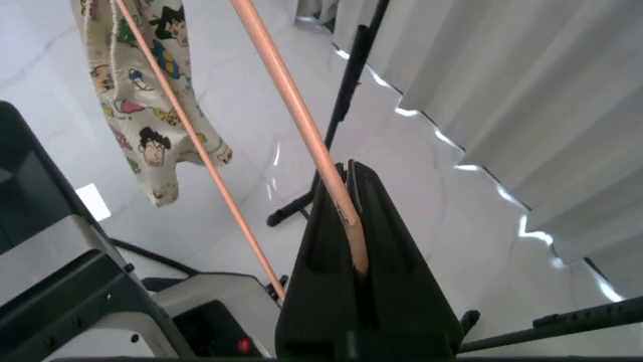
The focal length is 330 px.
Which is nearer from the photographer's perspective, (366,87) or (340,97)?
(340,97)

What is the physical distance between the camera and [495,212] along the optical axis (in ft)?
4.757

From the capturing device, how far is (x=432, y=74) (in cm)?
147.7

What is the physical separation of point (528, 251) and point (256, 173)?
1206mm

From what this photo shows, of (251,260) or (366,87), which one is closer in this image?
(251,260)

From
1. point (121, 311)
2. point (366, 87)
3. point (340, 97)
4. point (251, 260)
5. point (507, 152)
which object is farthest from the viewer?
point (366, 87)

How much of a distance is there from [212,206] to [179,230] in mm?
144

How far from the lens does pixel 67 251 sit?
0.319m

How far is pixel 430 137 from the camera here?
1614 mm

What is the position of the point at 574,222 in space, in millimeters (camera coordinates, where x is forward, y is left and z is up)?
(1280, -1022, -173)

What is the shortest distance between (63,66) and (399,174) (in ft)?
5.142

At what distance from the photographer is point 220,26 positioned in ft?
5.744

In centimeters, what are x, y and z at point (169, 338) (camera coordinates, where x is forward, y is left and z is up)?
(34.0, 15.9, -16.8)

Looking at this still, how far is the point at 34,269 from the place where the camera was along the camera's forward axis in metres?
0.306

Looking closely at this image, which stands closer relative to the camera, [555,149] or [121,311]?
[121,311]

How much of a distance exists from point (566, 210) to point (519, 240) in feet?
0.730

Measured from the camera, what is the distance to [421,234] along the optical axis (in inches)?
52.13

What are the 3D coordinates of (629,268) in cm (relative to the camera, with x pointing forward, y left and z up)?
(123.0, -119.7, -34.5)

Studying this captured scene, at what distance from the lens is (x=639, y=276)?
121.5cm

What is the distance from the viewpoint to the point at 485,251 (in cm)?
133.8

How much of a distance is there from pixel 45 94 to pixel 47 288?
140.4 centimetres

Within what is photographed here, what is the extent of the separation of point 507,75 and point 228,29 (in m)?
1.387

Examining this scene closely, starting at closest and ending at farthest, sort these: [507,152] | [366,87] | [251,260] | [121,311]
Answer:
1. [121,311]
2. [251,260]
3. [507,152]
4. [366,87]
